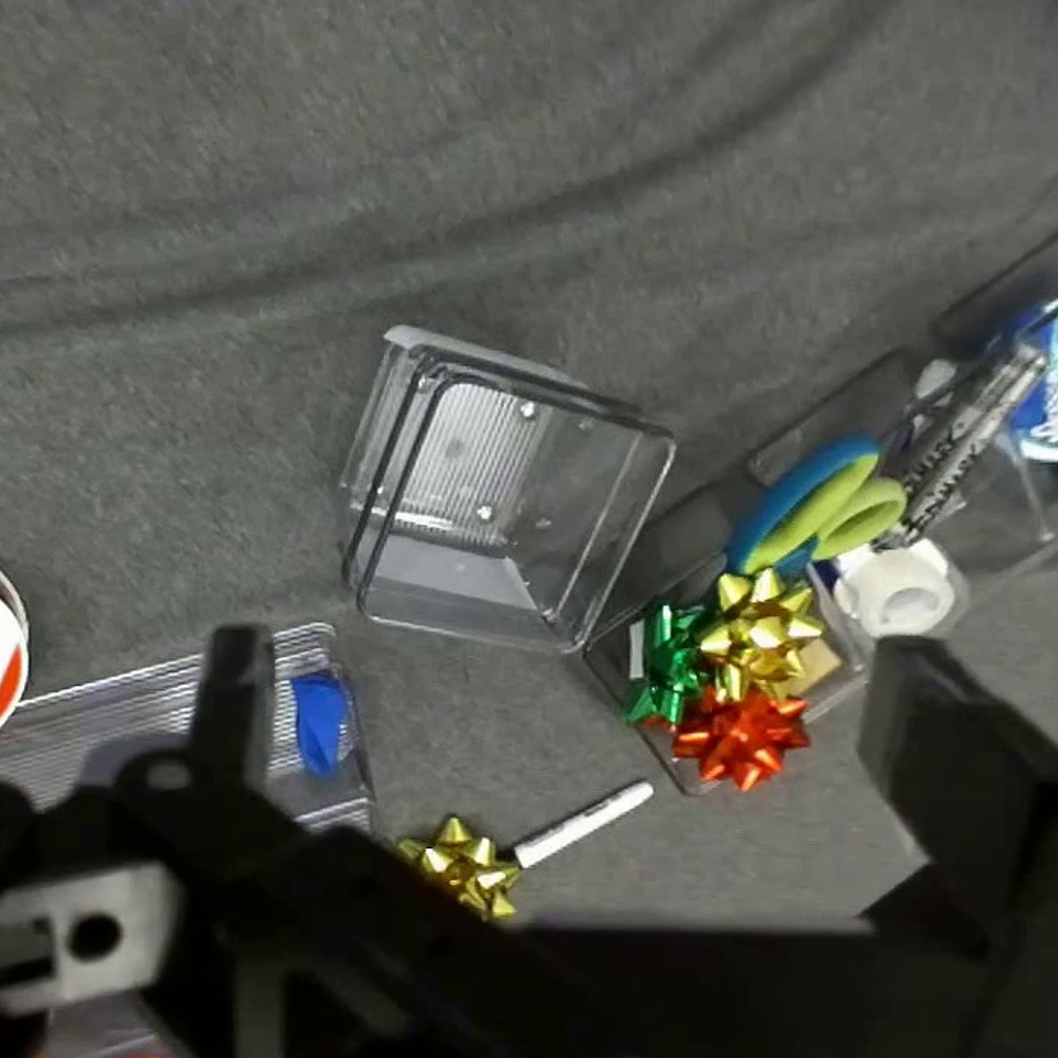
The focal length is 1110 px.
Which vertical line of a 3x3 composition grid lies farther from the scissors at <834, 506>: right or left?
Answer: left
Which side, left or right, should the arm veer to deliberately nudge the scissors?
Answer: right
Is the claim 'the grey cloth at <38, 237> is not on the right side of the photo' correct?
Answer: yes
